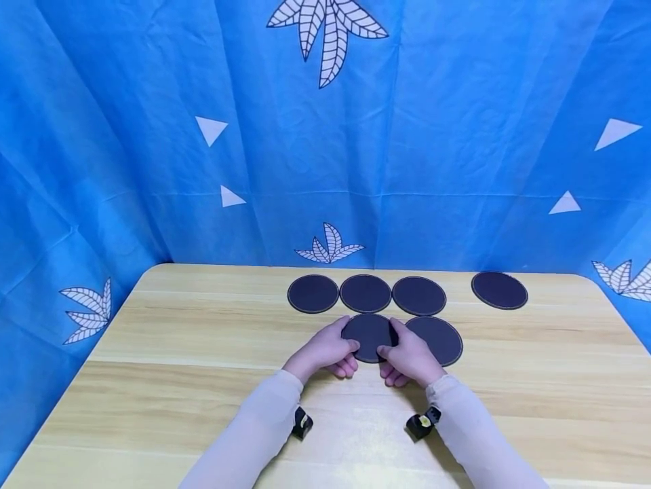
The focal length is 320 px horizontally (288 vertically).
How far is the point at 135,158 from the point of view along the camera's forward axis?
22.43 inches

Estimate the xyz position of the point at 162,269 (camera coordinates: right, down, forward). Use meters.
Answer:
(-0.387, 0.067, 0.757)

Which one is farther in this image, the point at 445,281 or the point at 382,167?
the point at 445,281

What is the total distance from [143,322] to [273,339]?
0.276 m

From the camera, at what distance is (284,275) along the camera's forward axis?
73.4cm

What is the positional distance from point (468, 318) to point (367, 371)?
23.6cm

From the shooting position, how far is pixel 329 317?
25.14 inches

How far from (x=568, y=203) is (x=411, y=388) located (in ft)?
1.510

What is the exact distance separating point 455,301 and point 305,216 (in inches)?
14.25

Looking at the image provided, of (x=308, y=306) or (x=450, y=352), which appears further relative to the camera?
(x=308, y=306)

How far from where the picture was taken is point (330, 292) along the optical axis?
689 mm

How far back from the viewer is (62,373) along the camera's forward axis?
557 millimetres

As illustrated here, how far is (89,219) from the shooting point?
60.1cm

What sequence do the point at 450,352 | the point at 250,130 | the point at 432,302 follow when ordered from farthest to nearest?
the point at 432,302
the point at 450,352
the point at 250,130

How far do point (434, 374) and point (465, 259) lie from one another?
344 mm

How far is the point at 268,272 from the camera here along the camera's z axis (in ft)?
2.430

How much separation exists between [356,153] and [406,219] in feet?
0.596

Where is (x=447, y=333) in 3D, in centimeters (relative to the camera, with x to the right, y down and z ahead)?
(23.1, 18.6, 60.6)

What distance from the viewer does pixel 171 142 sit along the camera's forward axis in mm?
546

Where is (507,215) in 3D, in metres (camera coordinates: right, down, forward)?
(0.349, -0.061, 0.617)

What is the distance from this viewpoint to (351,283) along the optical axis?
708mm

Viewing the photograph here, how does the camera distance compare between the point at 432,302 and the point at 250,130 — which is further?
the point at 432,302

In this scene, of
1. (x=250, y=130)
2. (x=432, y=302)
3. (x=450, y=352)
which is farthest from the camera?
(x=432, y=302)
